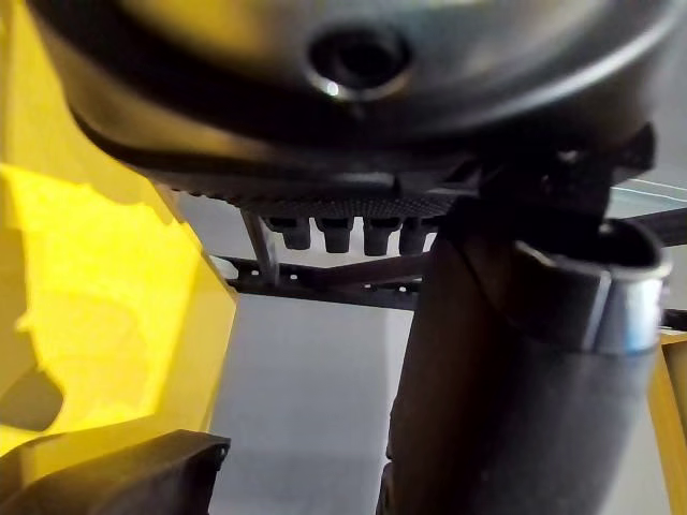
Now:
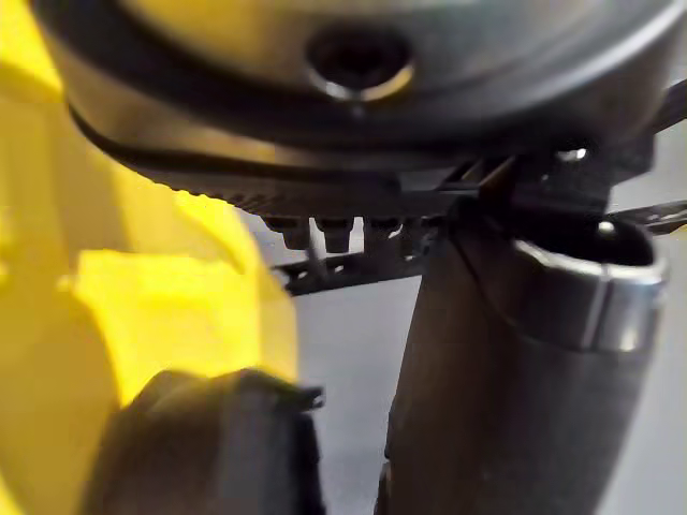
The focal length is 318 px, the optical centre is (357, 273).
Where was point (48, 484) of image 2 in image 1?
out of view
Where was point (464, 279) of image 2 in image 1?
on the gripper
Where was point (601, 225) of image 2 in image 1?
on the gripper
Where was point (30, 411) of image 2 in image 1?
out of view
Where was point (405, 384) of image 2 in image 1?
on the gripper
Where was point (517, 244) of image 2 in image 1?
on the gripper
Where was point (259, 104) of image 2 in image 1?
on the gripper
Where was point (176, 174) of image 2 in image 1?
on the gripper
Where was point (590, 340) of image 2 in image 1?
on the gripper
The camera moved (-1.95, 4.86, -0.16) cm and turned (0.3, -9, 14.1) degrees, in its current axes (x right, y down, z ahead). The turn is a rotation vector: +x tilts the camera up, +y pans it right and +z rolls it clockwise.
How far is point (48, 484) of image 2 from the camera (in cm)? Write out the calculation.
Match in image 1: out of view, so can't triangulate
Estimated depth ~ 9.2 cm
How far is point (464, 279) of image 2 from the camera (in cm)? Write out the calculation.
Match in image 1: it moves with the camera, so can't triangulate
Estimated depth ~ 5.8 cm
